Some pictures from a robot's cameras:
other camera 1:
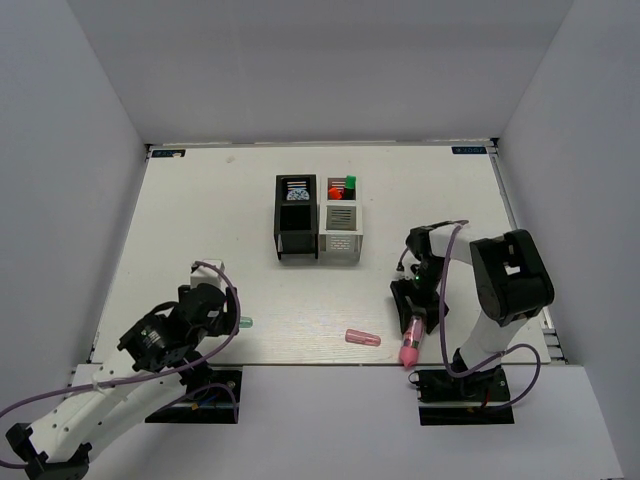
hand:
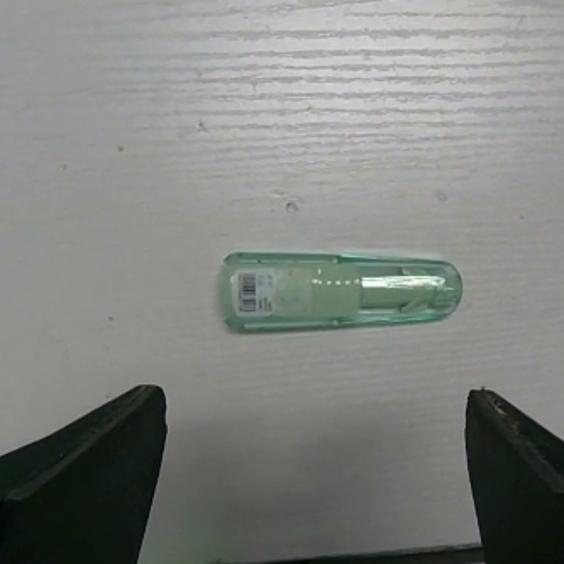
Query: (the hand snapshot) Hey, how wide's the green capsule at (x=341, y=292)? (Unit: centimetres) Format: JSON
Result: {"answer_cm": 2.6}
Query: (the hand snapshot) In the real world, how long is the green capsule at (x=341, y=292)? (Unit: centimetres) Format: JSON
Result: {"answer_cm": 8.5}
